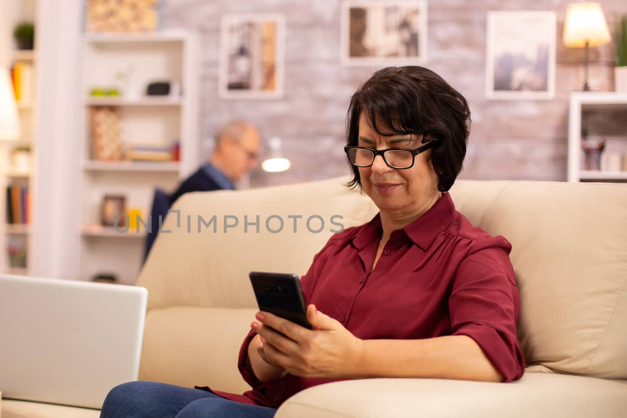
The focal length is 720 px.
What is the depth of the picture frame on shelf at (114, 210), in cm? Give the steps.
Edges: (113, 194), (113, 226)
True size ≈ 20.4 cm
Apparent size = 226 − 194 = 32 px
Depth = focal length × true size / apparent size = 720 × 20.4 / 32 = 459.0 cm
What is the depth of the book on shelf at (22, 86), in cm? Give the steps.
Edges: (22, 61), (22, 105)
True size ≈ 26.5 cm
Apparent size = 105 − 61 = 44 px
Depth = focal length × true size / apparent size = 720 × 26.5 / 44 = 433.6 cm
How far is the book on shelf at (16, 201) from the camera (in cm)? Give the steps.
Edges: (17, 183), (17, 224)
True size ≈ 24.7 cm
Apparent size = 224 − 183 = 41 px
Depth = focal length × true size / apparent size = 720 × 24.7 / 41 = 433.8 cm
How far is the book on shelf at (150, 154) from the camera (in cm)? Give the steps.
Edges: (125, 153), (173, 154)
True size ≈ 29.0 cm
Apparent size = √((173 − 125)² + (154 − 153)²) = 48 px
Depth = focal length × true size / apparent size = 720 × 29.0 / 48 = 435.0 cm
